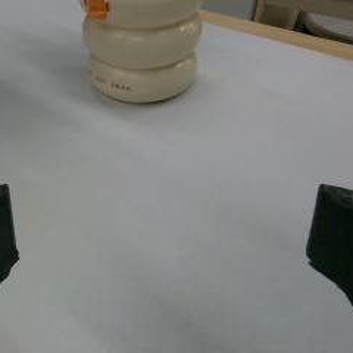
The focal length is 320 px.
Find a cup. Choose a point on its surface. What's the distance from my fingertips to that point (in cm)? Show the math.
Where the fingertips would meet: at (156, 200), depth ~ 11.2 cm
Cup: at (144, 50), depth ~ 24.8 cm
Ahead = object depth - fingertip depth = 24.8 - 11.2 = 13.6 cm
Right of the fingertips ~ 0.2 cm
Down from the fingertips ~ -10.7 cm
Straight-line distance = sqrt(ahead**2 + right**2 + down**2) = sqrt(13.6**2 + 0.2**2 + (-10.7)**2) = 17.3 cm
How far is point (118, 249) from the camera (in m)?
0.186
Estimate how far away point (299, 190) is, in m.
0.214
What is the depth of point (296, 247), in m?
0.183
